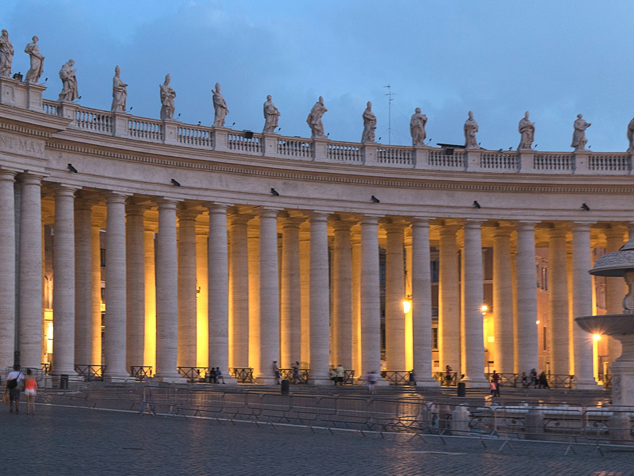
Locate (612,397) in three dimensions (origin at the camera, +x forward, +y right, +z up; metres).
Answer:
(38.73, 10.94, -5.90)

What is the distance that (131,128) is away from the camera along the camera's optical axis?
66.0 metres

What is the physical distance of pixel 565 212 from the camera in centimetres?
7621

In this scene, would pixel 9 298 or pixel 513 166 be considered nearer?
pixel 9 298

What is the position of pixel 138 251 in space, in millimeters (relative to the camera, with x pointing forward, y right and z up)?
(68957, -11889, -882)

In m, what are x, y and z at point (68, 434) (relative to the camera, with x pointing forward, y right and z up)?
(30.83, -7.39, -5.84)

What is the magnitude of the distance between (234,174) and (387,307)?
1593 centimetres

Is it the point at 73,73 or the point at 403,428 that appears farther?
the point at 73,73

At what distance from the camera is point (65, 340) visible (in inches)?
2399

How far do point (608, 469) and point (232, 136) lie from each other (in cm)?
4815

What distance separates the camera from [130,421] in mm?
37280

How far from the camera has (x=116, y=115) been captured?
6489 centimetres

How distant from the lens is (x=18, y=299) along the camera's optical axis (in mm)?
58415

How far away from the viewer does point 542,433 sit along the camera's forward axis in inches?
1266

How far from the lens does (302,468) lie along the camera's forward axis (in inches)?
971

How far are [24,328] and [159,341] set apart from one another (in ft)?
34.4

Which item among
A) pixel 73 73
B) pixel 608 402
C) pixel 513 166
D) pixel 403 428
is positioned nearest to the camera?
pixel 403 428

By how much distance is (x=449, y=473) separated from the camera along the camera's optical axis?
947 inches

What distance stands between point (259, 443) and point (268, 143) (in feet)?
139

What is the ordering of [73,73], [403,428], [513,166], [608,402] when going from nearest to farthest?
[403,428], [608,402], [73,73], [513,166]

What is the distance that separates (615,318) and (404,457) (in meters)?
12.8

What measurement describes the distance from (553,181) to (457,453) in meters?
49.7

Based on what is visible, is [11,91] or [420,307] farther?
[420,307]
